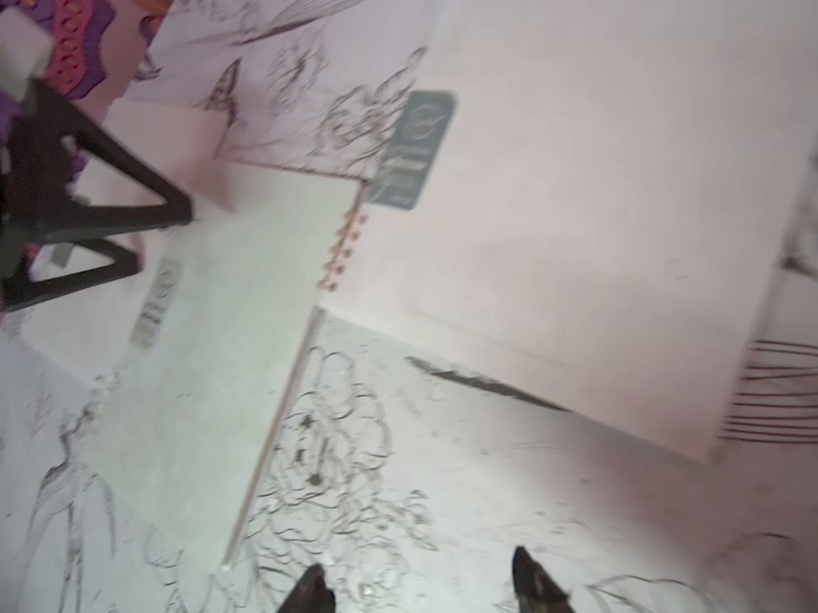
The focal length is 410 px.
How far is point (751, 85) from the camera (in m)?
0.161
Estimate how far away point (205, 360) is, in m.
0.262
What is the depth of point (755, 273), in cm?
14.7
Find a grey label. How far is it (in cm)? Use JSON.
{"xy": [413, 147], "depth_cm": 22.5}
